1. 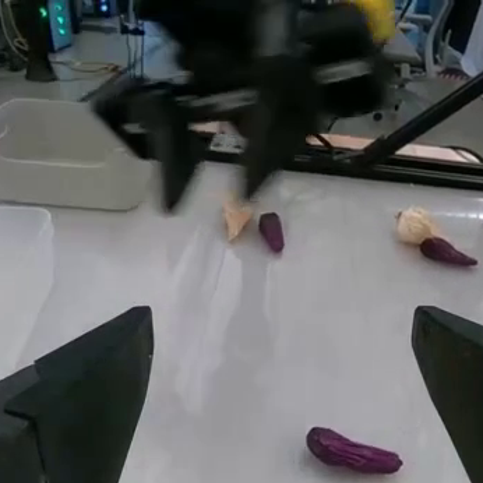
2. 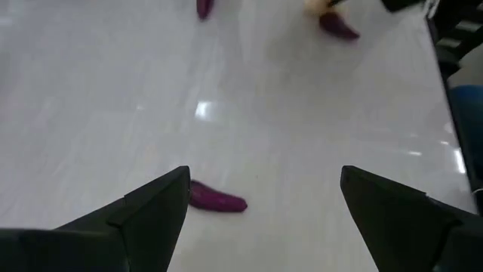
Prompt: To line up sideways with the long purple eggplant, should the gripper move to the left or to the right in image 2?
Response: right

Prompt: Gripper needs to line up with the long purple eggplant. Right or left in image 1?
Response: right

